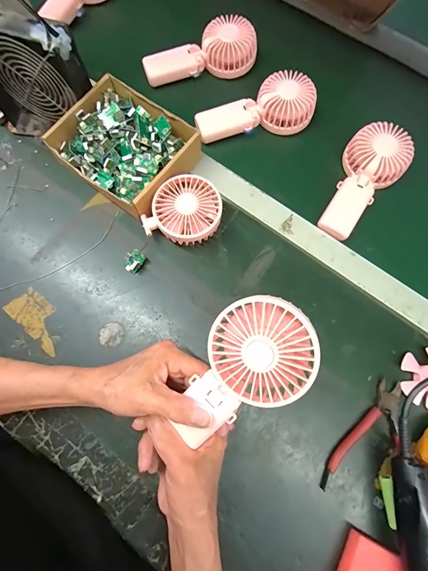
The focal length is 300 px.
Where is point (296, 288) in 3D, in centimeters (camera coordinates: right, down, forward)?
(11.0, 0.4, 40.0)

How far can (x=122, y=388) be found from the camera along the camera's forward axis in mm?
270

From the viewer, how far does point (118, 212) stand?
1.391 ft

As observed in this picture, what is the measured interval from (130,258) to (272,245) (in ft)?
0.634

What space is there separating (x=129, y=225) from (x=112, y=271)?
2.74 inches

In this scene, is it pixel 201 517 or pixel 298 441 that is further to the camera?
pixel 298 441

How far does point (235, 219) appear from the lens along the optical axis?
42.1 cm

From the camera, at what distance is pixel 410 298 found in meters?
0.387

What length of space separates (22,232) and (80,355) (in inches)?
7.60

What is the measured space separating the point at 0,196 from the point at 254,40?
45.2 cm

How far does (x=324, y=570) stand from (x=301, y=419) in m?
0.151

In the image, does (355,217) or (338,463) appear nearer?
(338,463)

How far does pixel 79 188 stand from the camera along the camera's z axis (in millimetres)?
431

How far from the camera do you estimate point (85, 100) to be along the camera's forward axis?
0.404m

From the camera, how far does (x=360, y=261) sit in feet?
1.321

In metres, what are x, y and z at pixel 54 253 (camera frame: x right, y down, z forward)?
(-0.217, -0.044, 0.408)

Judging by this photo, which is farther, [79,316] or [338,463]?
[79,316]

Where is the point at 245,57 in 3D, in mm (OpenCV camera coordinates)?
(50, -361, 473)

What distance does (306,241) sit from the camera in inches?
16.37

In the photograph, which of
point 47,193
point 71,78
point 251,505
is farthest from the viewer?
point 47,193

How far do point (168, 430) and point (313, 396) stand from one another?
18.9 cm

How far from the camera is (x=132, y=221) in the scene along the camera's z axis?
421 mm

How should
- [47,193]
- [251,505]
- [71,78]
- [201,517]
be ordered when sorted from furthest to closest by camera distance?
[47,193]
[71,78]
[251,505]
[201,517]
